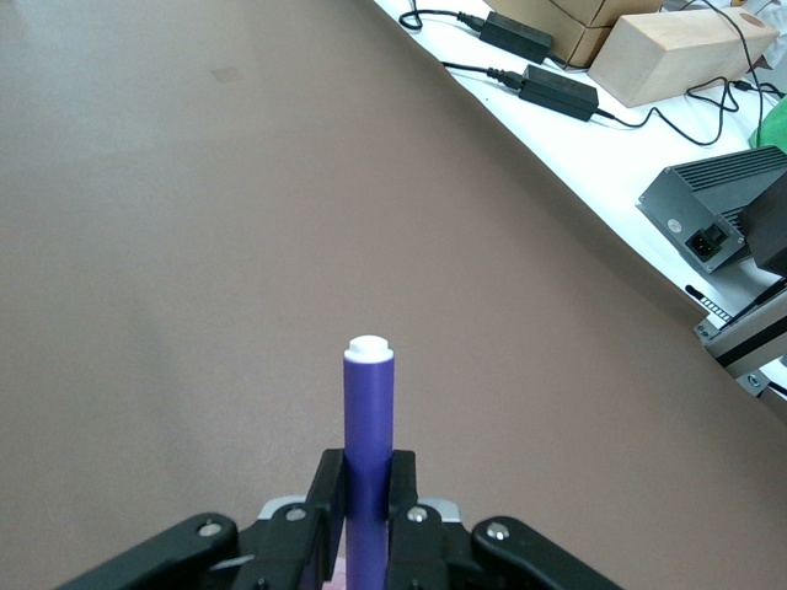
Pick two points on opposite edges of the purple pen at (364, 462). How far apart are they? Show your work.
Real size ≈ 1.4 cm
Opposite edges: (347, 462), (390, 462)
Apparent size = 390 − 347 = 43 px
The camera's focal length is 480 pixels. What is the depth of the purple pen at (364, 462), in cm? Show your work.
Distance = focal length × real size ÷ apparent size = 480 × 1.4 ÷ 43 = 15.6 cm
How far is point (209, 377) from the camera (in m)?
0.313
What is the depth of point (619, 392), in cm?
38.6
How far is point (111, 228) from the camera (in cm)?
36.0
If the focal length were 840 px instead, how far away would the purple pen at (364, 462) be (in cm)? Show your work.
Distance = focal length × real size ÷ apparent size = 840 × 1.4 ÷ 43 = 27.3 cm
